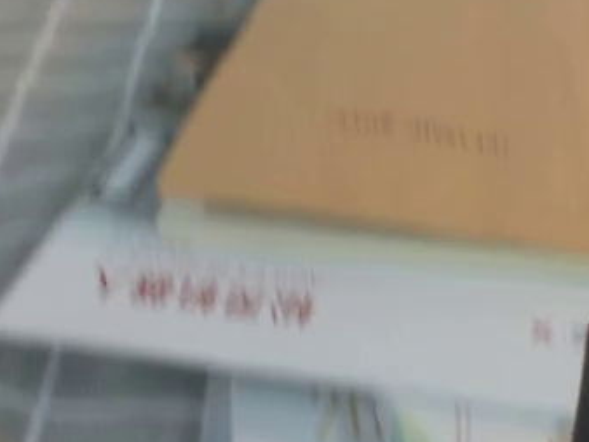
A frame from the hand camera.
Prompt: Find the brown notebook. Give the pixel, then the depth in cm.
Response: column 431, row 105, 34.5 cm

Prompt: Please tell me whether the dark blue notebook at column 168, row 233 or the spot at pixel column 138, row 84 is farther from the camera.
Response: There isn't a dark blue notebook in this view.

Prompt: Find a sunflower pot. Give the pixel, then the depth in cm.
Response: This image doesn't seem to have a sunflower pot in it.

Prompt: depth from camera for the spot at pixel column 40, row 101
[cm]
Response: Its depth is about 44.7 cm.

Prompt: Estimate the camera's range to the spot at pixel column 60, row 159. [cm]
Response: The depth is 41.0 cm.

